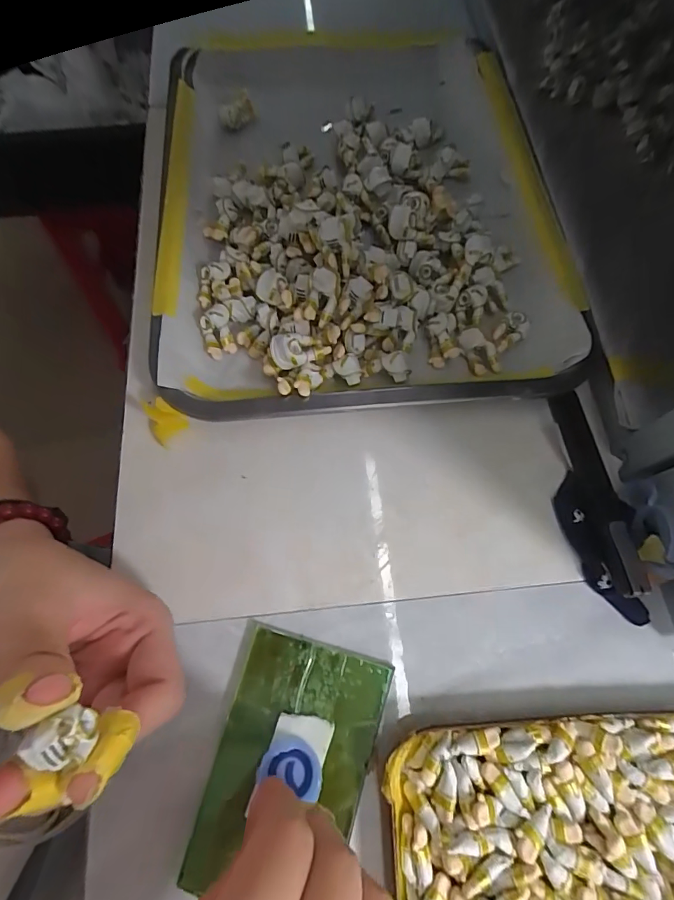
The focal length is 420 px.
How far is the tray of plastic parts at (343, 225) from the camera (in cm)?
28.6
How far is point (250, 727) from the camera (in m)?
0.183
